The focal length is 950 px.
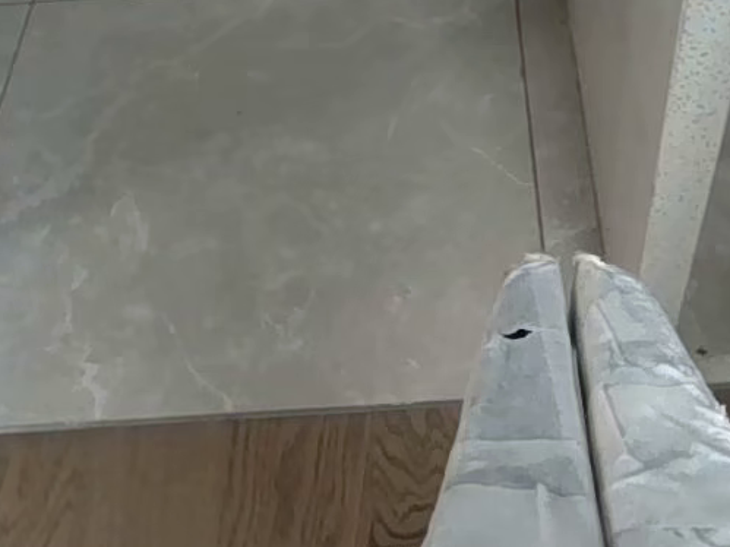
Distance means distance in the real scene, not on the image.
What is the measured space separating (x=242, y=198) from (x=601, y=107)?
1.280 feet

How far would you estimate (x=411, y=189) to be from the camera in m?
1.026

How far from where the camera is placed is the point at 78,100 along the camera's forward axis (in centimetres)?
117.2

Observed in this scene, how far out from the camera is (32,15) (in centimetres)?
127.7

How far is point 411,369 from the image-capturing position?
89.1cm

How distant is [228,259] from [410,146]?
0.235 m

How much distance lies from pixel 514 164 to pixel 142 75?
0.464 metres

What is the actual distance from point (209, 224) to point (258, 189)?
65mm

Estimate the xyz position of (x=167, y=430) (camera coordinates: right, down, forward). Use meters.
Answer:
(-0.176, 0.144, 0.885)

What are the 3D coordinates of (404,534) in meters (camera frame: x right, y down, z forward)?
(0.034, 0.222, 0.796)

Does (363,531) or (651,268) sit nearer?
(651,268)

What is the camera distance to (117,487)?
2.811ft

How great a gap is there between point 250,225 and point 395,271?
166mm

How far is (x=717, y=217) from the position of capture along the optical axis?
3.127 ft

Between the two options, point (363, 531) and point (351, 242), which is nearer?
point (363, 531)

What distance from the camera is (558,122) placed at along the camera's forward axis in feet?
3.475

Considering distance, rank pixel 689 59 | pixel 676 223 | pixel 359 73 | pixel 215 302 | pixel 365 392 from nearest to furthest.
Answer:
pixel 689 59, pixel 676 223, pixel 365 392, pixel 215 302, pixel 359 73

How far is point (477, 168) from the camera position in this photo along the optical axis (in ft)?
3.386

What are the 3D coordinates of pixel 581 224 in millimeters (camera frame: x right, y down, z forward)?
(224, -49, 967)

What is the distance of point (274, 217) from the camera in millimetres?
1026

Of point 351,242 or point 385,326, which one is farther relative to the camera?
point 351,242

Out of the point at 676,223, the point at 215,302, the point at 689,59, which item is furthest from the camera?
the point at 215,302

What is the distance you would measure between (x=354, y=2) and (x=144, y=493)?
672mm
